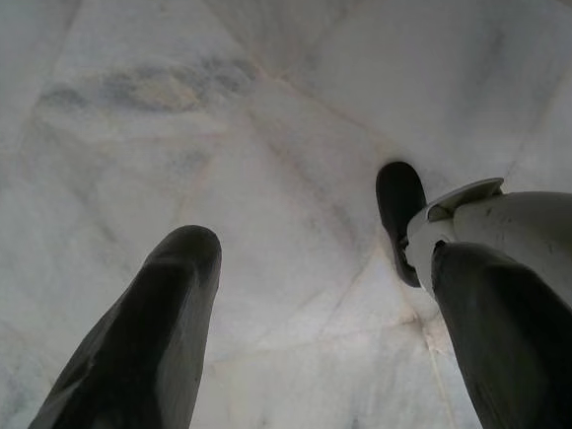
The nearer to the camera, of the point at (488, 405) and the point at (398, 119), is the point at (488, 405).
Out of the point at (224, 326) and the point at (352, 11), the one further from the camera is the point at (224, 326).
The depth at the point at (103, 281) is 28.3 inches.
The distance between the lens and the point at (50, 160) is 27.6 inches.
Along the camera's viewing axis, the point at (381, 195) is 24.5 inches out.
